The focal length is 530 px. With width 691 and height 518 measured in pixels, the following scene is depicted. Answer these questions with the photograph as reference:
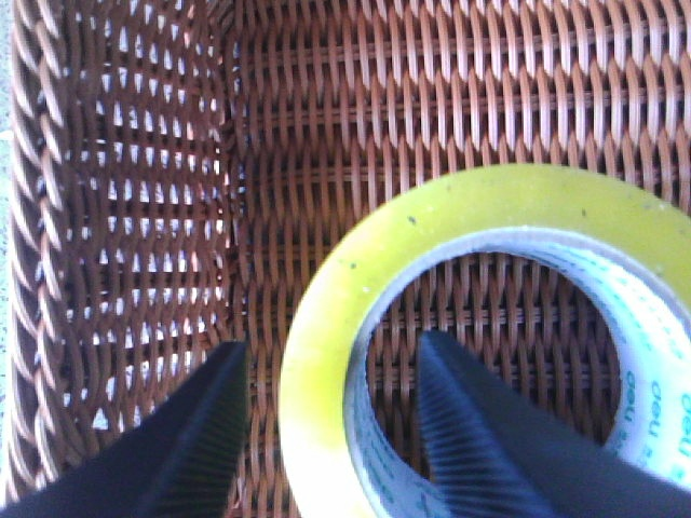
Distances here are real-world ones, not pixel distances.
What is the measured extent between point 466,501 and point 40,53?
0.15m

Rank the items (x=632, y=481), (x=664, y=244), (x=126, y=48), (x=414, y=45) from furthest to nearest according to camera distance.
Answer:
(x=414, y=45) → (x=126, y=48) → (x=664, y=244) → (x=632, y=481)

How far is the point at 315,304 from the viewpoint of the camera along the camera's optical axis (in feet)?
0.42

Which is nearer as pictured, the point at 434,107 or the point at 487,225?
the point at 487,225

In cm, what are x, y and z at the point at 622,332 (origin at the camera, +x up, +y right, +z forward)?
(-3.0, 8.3, 16.1)

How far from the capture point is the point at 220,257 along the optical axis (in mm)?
194

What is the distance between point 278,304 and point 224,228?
35 millimetres

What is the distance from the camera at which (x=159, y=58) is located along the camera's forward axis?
0.583 ft

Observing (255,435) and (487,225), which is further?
(255,435)

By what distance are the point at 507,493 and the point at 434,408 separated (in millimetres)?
34

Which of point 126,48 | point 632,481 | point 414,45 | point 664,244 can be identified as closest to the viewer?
point 632,481

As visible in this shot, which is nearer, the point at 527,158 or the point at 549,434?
the point at 549,434

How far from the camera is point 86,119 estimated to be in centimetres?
15.3

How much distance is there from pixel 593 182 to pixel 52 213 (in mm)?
136

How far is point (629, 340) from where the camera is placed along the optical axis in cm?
15.6

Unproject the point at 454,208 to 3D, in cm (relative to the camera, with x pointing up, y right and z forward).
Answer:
(0.6, 2.6, 12.6)

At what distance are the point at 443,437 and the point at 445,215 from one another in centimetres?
5.1

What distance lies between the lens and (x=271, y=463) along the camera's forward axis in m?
0.19

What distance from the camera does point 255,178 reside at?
19.6cm

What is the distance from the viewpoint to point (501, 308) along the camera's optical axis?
0.596ft

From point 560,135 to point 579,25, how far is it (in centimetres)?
3.8

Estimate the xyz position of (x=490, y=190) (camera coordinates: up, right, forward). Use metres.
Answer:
(0.011, 0.034, 0.126)

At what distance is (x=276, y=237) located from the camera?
0.636ft
